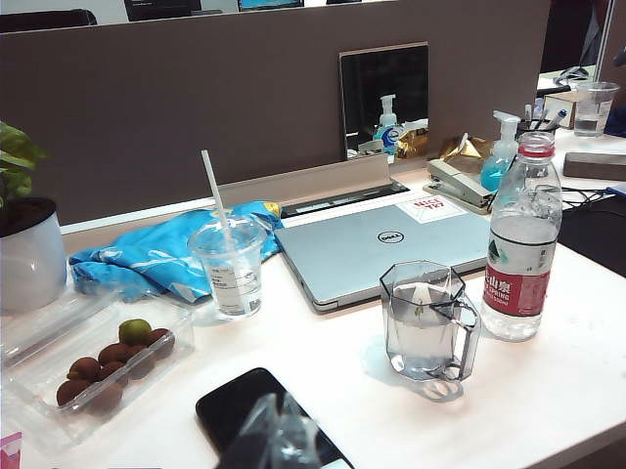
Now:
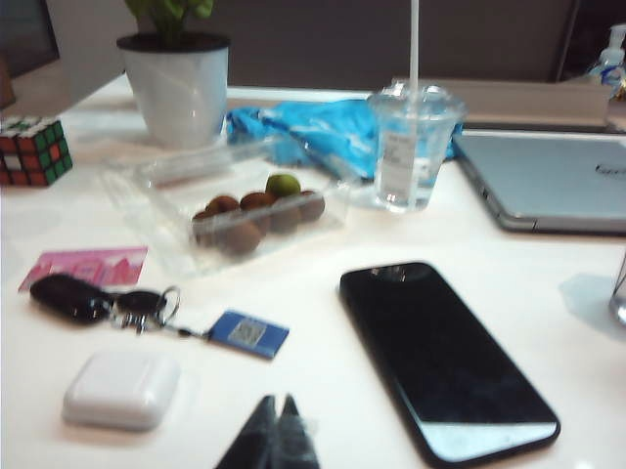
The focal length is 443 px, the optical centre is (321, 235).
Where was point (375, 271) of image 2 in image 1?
[221, 389]
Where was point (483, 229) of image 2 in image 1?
[304, 316]
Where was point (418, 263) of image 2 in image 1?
[256, 369]
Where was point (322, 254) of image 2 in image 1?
[179, 384]
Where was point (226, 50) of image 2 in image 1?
[54, 213]
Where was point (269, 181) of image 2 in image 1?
[121, 330]
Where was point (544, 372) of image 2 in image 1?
[348, 431]
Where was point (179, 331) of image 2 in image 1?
out of view
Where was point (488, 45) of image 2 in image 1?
[287, 142]
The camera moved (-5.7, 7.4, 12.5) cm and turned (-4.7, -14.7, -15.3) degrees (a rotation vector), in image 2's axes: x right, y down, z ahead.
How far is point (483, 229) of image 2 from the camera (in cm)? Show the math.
In image 1: (304, 316)
Lens distortion: small
Without the rotation = (304, 316) rotated by (4.7, 14.7, 15.3) degrees = (401, 288)
Disparity in x = 401 - 483 = -82 px
Pixels from centre = 401 - 321 = 80 px
Depth = (focal length * move right - pixels from centre * move ahead) / disparity = (443 * (-5.7) - 80 * 12.5) / (-82) = (-2525.1 - 1000) / (-82) = -3525.1 / (-82) = 43.0 cm
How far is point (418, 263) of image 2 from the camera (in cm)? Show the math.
In image 1: (256, 369)
Lens distortion: small
Without the rotation = (256, 369) rotated by (4.7, 14.7, 15.3) degrees = (342, 323)
Disparity in x = 342 - 418 = -76 px
Pixels from centre = 342 - 321 = 21 px
Depth = (focal length * move right - pixels from centre * move ahead) / disparity = (443 * (-5.7) - 21 * 12.5) / (-76) = (-2525.1 - 262.5) / (-76) = -2787.6 / (-76) = 36.7 cm
